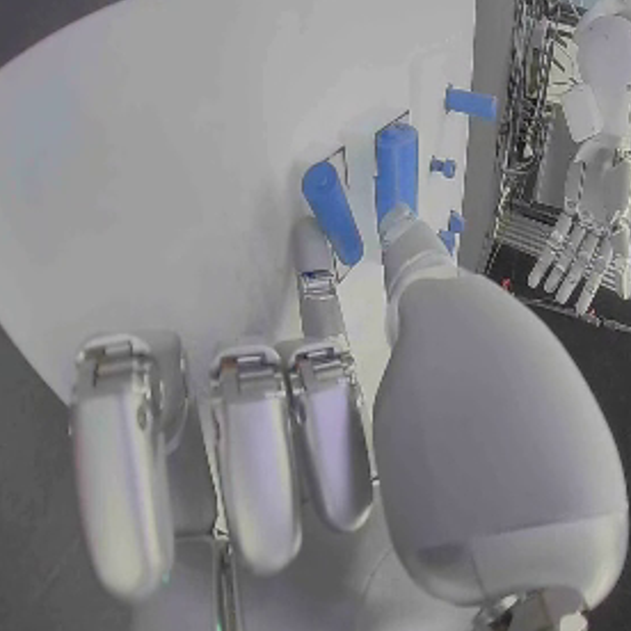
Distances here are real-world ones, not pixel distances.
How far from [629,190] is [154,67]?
0.391 metres

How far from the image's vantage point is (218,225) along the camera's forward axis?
0.117 m

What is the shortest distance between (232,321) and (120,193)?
0.208ft

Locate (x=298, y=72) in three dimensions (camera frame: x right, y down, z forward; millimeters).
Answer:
(-11, -84, 120)

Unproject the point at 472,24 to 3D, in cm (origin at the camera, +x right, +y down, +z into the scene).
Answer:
(15.2, -25.3, 24.2)

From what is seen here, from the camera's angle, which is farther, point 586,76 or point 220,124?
point 586,76

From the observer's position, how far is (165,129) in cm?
9.0

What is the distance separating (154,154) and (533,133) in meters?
0.907

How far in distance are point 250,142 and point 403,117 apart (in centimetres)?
12.5

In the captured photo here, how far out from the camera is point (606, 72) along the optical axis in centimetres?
17.5

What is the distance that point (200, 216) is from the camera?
110 mm

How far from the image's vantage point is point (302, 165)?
0.140 metres

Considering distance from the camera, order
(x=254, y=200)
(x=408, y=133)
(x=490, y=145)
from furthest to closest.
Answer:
1. (x=490, y=145)
2. (x=408, y=133)
3. (x=254, y=200)

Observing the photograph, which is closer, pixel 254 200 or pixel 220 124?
pixel 220 124

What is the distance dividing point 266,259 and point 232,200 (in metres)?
0.029

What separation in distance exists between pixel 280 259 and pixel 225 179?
0.141 feet

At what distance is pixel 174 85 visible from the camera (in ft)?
0.286

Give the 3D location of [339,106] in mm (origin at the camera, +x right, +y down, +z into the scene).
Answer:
(9, -85, 144)

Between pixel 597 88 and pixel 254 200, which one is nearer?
pixel 254 200

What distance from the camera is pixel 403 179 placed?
0.154 m

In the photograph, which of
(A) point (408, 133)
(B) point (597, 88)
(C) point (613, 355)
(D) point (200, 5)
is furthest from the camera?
(C) point (613, 355)

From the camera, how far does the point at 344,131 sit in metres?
0.153

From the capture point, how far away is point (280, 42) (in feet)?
0.356
